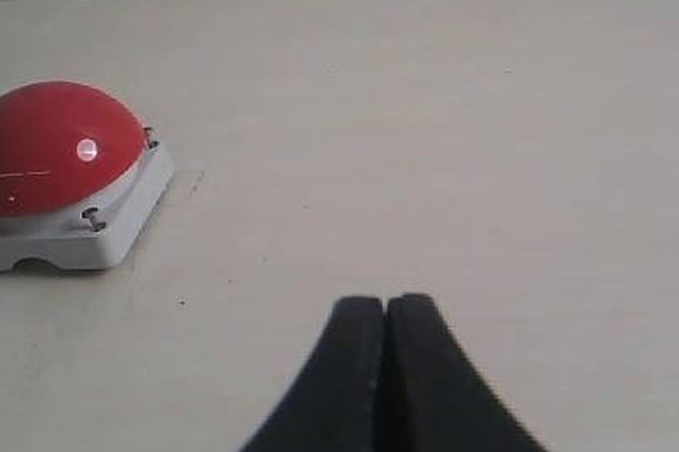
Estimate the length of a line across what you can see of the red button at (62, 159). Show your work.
Real size ≈ 9.2 cm
Edge pixels: (61, 80), (64, 268)
Size in the image = √((64 − 61)² + (268 − 80)²) = 188 px
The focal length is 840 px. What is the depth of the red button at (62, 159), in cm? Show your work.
Depth = focal length × real size / size in the image = 840 × 9.2 / 188 = 41.1 cm
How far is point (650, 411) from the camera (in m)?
0.31
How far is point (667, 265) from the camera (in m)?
0.37
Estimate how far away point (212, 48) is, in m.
0.59
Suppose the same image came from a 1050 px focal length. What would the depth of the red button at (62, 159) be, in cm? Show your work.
Depth = focal length × real size / size in the image = 1050 × 9.2 / 188 = 51.4 cm
